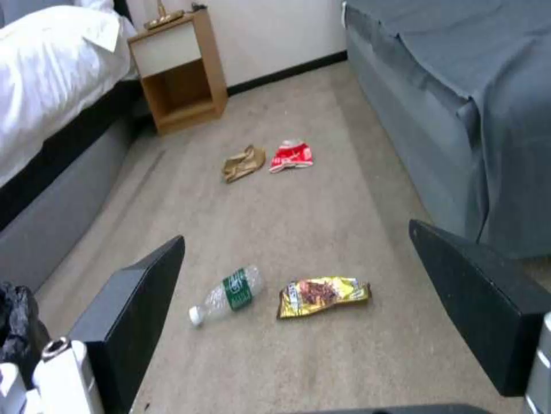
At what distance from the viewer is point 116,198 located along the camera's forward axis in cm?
129.9

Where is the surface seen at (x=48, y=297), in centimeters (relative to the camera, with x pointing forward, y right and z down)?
(91.1, -73.4, 22.7)

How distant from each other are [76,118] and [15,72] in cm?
29.4

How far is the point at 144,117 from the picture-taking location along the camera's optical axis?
2.029m

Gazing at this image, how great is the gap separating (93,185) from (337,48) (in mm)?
1500

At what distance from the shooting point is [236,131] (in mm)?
1474

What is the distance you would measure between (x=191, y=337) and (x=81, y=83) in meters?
1.019

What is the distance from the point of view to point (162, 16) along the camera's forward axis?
1573 millimetres

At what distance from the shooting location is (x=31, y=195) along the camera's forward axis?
3.186 ft

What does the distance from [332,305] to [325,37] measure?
5.047 ft

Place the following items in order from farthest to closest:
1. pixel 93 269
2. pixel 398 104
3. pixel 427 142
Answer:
pixel 93 269
pixel 398 104
pixel 427 142

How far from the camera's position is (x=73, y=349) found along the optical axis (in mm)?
70

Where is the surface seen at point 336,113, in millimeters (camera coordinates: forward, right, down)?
(1308, 285, -313)

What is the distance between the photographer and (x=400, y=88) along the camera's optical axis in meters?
0.728

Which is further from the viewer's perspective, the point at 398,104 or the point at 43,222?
the point at 43,222

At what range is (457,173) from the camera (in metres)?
0.511

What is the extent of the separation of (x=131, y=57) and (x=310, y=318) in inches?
58.95

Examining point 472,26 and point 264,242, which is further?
point 264,242

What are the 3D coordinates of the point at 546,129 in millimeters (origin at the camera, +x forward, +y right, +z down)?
(395, 382, -79)

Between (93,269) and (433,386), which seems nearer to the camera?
(433,386)

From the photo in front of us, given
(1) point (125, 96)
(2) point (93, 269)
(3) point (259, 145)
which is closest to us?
(2) point (93, 269)

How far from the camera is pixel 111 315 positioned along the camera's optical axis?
0.080 meters

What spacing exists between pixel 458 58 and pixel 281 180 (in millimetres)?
614
